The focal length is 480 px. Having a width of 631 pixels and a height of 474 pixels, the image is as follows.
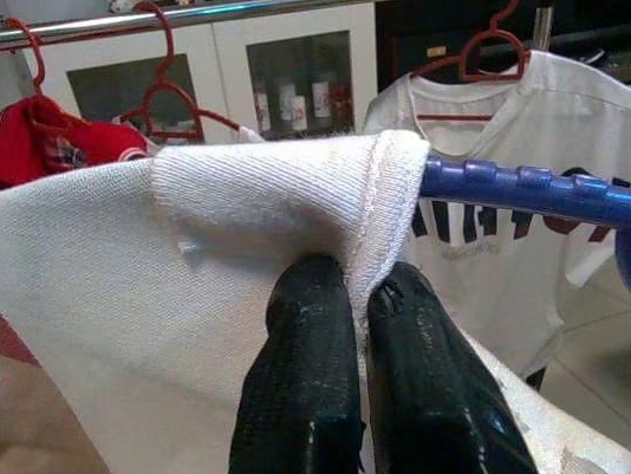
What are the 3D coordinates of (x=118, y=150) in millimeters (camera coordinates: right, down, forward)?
(-192, -84, 470)

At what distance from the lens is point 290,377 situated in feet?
0.205

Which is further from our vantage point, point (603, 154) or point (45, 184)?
point (603, 154)

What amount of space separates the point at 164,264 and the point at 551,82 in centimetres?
60.0

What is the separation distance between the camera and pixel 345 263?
0.282ft

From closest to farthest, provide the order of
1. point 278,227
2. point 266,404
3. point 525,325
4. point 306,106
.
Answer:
point 266,404, point 278,227, point 525,325, point 306,106

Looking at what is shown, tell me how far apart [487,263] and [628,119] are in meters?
0.265

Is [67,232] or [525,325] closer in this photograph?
[67,232]

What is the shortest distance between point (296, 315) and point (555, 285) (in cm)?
71.9

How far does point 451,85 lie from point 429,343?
2.099ft

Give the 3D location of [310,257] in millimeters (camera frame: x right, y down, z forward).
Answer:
(-1, 4, 90)

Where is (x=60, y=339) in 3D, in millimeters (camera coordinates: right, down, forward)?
(-67, 27, 125)

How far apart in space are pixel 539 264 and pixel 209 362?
0.676 metres

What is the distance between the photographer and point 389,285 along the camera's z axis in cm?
8.5

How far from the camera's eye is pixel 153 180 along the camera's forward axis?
0.295 feet

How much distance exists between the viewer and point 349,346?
6.9 cm

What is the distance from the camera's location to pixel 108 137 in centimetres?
49.1

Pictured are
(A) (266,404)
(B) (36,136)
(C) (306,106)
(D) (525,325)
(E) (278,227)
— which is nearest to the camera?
(A) (266,404)

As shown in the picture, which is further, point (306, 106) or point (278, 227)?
point (306, 106)

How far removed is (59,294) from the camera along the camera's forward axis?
4.64 inches

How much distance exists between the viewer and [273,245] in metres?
0.093

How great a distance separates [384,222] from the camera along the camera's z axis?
80mm

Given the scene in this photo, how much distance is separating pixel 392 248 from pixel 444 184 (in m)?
0.014
